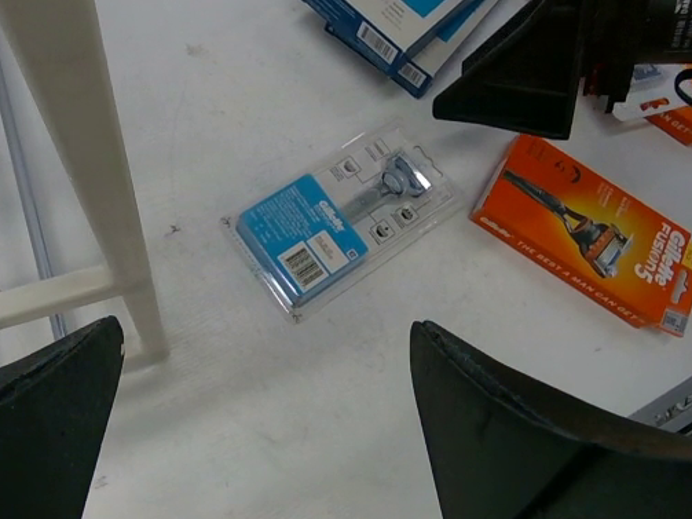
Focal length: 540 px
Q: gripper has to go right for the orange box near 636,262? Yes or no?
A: yes
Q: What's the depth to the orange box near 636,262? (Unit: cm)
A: 45.7
